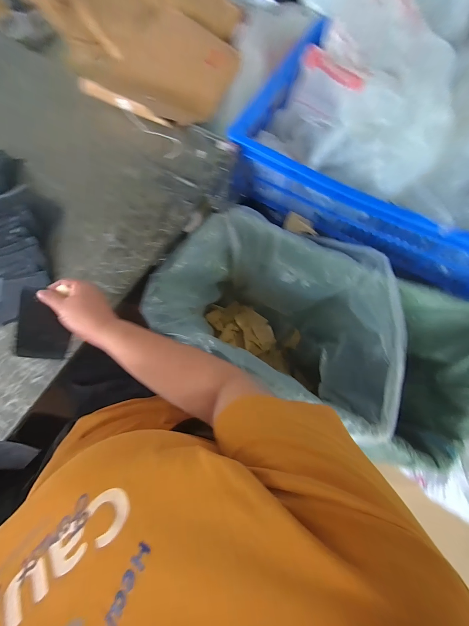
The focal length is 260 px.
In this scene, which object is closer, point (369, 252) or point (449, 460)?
point (449, 460)

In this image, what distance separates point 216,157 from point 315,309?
1.569 feet

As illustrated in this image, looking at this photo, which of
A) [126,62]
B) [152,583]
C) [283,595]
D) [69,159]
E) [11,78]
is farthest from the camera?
[11,78]

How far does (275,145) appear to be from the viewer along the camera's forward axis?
68.5cm

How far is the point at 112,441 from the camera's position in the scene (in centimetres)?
24.7

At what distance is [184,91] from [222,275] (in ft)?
1.572

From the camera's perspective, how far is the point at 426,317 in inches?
23.10

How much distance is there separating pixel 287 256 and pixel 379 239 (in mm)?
215

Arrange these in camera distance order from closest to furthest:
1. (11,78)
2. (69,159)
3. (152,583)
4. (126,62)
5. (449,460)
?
(152,583) < (449,460) < (69,159) < (126,62) < (11,78)

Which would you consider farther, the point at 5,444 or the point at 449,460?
the point at 449,460

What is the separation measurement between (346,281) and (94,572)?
60.3 centimetres

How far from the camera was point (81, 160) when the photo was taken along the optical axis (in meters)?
0.560

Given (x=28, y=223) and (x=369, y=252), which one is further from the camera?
(x=369, y=252)

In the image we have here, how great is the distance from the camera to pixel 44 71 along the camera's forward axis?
2.360 feet

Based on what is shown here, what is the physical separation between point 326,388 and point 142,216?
575 millimetres

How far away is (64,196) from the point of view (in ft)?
1.755

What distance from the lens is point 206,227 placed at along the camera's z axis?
2.011 feet

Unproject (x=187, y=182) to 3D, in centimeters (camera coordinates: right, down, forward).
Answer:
(-9.5, -26.3, 52.7)

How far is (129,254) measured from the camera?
1.631 feet

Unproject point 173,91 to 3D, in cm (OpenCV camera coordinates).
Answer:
(-15.7, -57.1, 67.4)

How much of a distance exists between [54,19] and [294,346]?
1.083 metres

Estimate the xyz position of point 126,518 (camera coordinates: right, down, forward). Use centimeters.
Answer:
(-7.4, 14.2, 18.1)

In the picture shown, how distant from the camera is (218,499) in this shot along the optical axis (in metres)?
0.172
